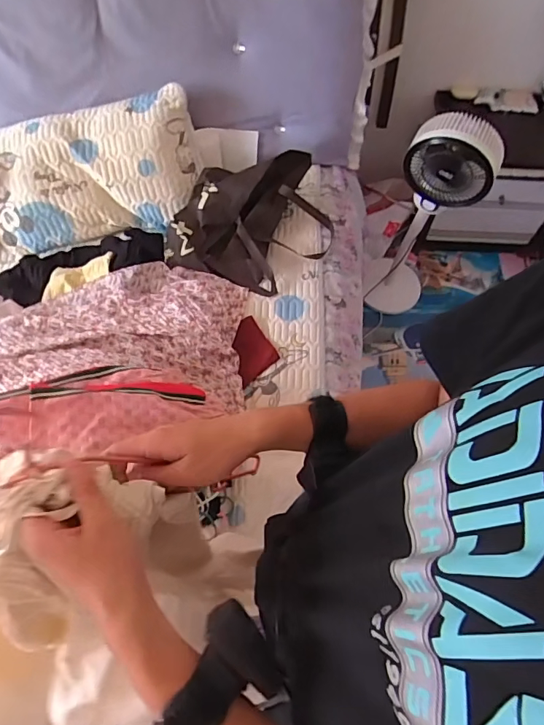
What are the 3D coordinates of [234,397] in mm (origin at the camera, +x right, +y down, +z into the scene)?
(-87, 81, 1084)

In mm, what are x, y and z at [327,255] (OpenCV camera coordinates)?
(148, -287, 1249)

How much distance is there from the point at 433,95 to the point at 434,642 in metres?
1.66

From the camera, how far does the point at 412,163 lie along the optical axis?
3.764ft

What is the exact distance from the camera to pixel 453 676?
22.4 cm

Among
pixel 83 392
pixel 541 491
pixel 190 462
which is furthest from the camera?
pixel 83 392

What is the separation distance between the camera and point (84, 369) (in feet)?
3.16

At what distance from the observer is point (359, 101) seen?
127.7cm

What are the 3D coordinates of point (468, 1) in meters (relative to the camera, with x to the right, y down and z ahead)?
(0.555, -1.018, 1.315)

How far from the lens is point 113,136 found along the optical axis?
4.061 ft

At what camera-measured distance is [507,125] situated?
1.51m

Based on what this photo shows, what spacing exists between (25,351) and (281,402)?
22.40 inches

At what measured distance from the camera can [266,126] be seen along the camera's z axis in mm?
1304

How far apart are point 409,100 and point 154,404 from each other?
123.0 cm

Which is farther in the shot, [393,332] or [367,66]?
[393,332]

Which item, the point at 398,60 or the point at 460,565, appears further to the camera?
the point at 398,60

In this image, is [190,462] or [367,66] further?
[367,66]

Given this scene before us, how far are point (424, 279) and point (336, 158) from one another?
612mm

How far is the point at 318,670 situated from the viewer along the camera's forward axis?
1.124ft

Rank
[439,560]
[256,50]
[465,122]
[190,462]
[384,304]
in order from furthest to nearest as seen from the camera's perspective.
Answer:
1. [384,304]
2. [256,50]
3. [465,122]
4. [190,462]
5. [439,560]

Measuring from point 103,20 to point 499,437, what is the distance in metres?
1.42

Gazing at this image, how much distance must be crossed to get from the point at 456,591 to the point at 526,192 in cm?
162.1

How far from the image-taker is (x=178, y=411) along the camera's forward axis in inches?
36.51
